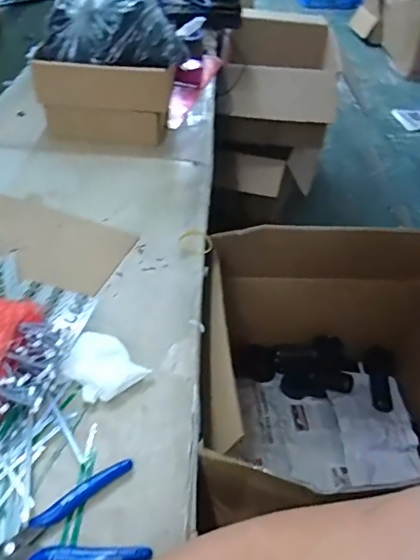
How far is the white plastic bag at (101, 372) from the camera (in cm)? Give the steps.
Edge pixels: (80, 335), (133, 385)
Actual size ≈ 7.4 cm
Apparent size = sqrt((133 - 80)^2 + (385 - 335)^2) = 73 px
Focal length ≈ 460 px
Distance = focal length * actual size / apparent size = 460 * 7.4 / 73 = 46.6 cm
